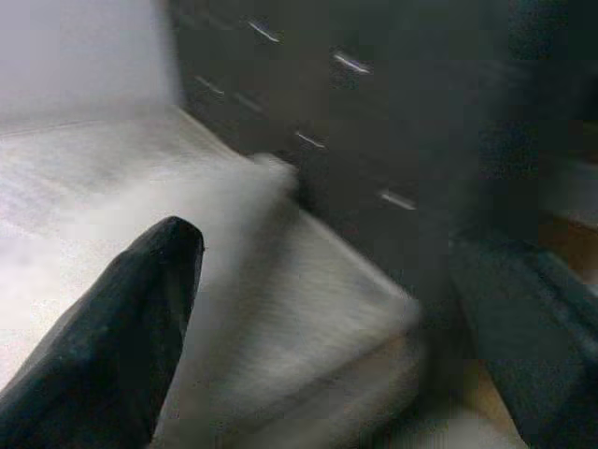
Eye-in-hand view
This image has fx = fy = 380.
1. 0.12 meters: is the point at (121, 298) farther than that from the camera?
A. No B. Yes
A. No
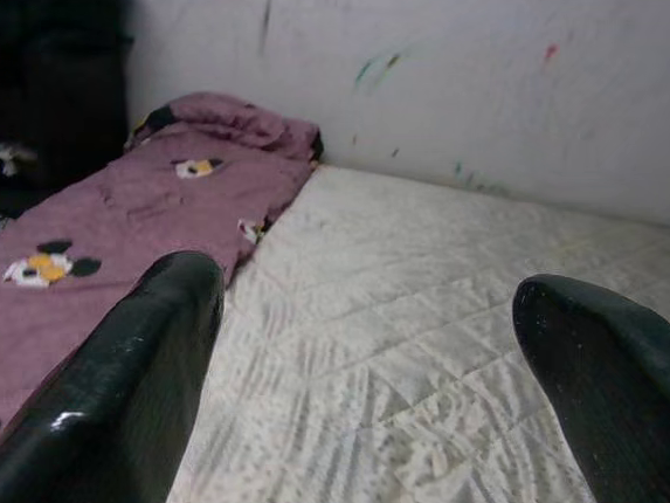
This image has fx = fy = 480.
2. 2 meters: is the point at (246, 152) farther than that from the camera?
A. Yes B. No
B. No
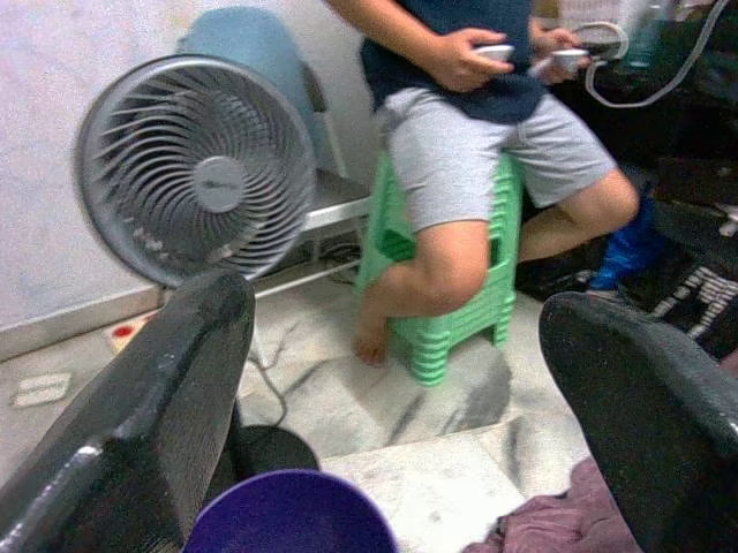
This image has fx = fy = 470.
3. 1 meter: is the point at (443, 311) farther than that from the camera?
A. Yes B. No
B. No
